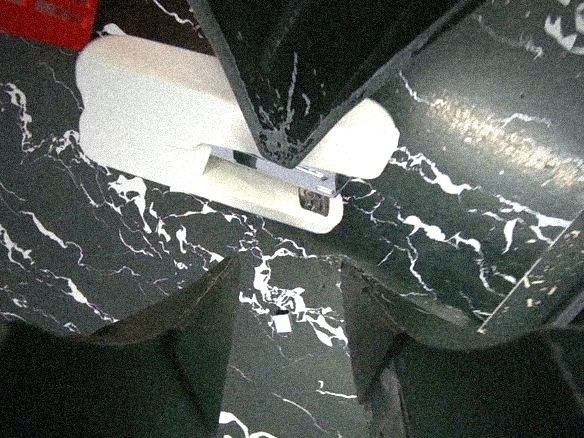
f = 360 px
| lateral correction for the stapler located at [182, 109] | left by 0.03 m |
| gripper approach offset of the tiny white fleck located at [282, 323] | 0.04 m |
